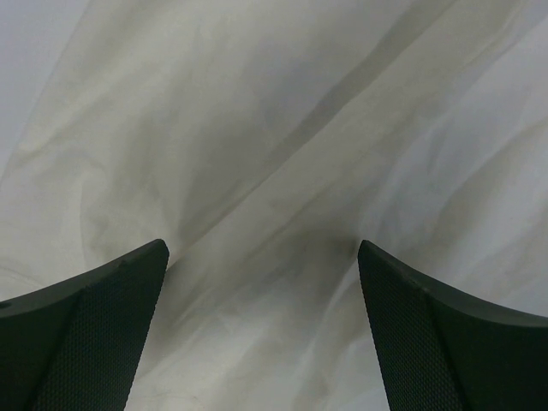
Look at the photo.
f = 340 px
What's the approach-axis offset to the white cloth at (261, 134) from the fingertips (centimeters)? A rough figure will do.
Roughly 3 centimeters ahead of the tips.
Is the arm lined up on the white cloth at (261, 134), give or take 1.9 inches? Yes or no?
yes
